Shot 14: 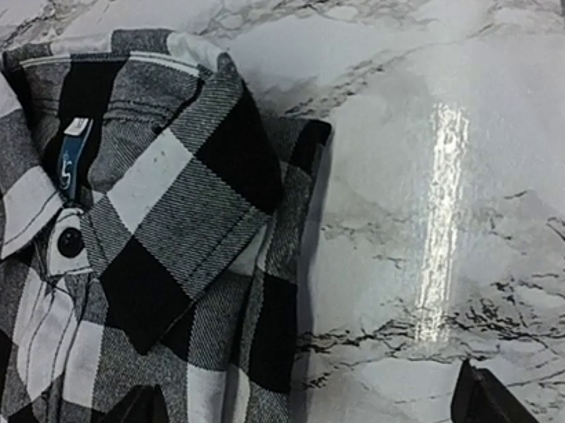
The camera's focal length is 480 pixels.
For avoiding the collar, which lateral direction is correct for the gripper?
right
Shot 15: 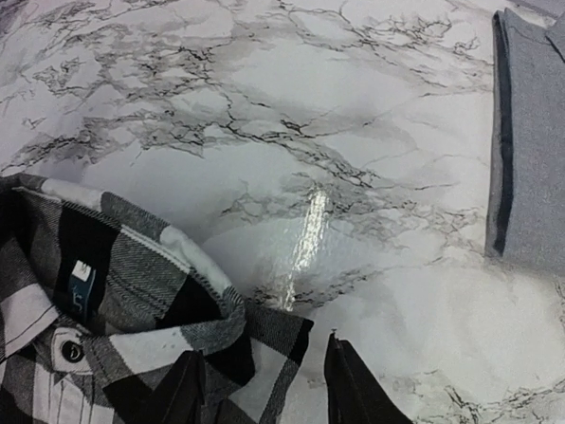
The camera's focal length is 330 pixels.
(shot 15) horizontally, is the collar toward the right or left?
left
